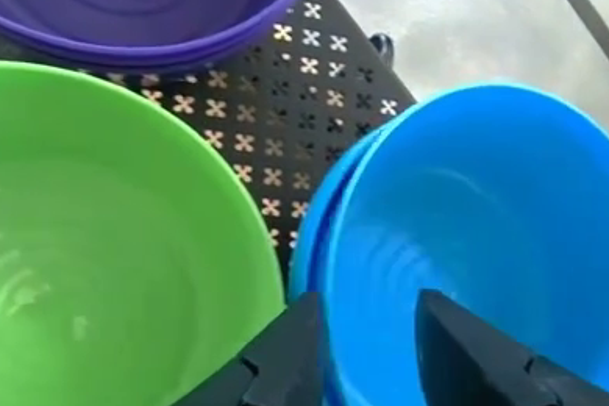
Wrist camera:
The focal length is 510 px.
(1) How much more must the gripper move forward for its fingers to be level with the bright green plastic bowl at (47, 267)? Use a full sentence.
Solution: In the gripper's forward direction, the gap from the tips to the bright green plastic bowl at (47, 267) measures 48 millimeters.
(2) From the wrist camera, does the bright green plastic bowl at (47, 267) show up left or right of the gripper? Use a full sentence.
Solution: With respect to the fingers, the bright green plastic bowl at (47, 267) is located on the left.
